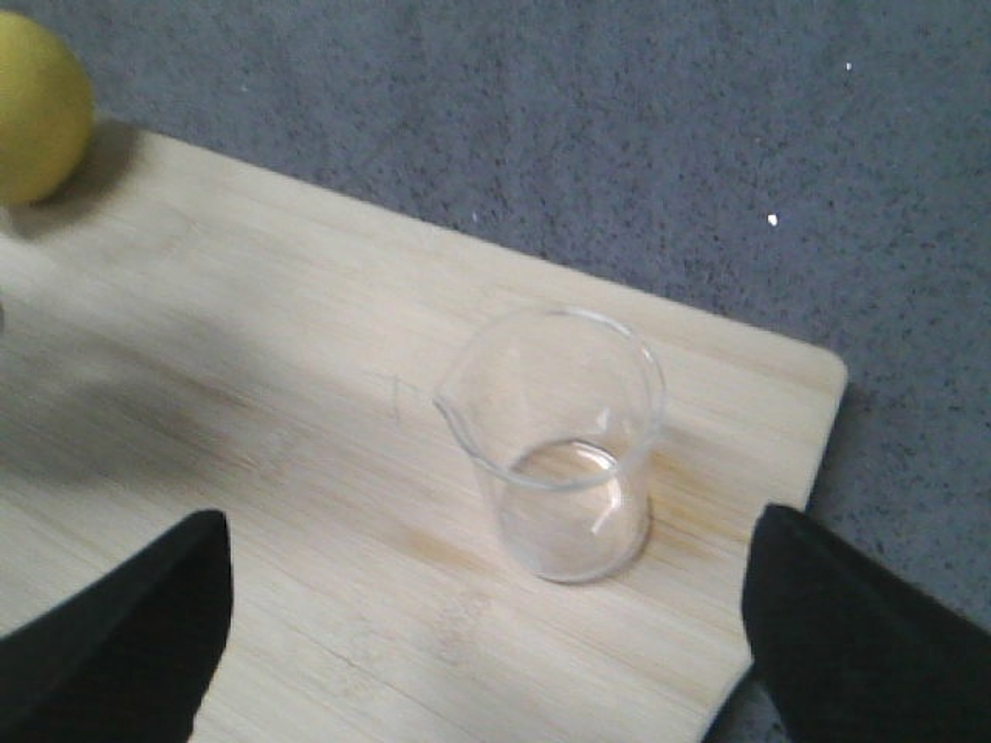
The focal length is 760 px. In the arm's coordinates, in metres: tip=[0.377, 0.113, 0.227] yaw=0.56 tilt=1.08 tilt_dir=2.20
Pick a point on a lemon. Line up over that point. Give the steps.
Lemon: pixel (47, 92)
Going straight down, the gripper lands at: (556, 722)
Gap right in the image ≈ -0.177 m
Gap up in the image ≈ 0.226 m
Image right, in the arm's axes = (cos(yaw), sin(yaw)) = (cos(0.56), sin(0.56)) = (0.847, 0.531)
Image up, in the arm's axes = (-sin(yaw), cos(yaw)) = (-0.531, 0.847)
Move = gap right * image right + gap up * image up = -0.177 * (0.847, 0.531) + 0.226 * (-0.531, 0.847) = (-0.270, 0.097) m
New position = tip + move = (0.377, 0.113) + (-0.270, 0.097) = (0.107, 0.210) m
Length of the move = sqrt((-0.270)^2 + 0.097^2) = 0.287 m
Lined up before the move (within 0.02 m)? 0.287 >= 0.02, so no
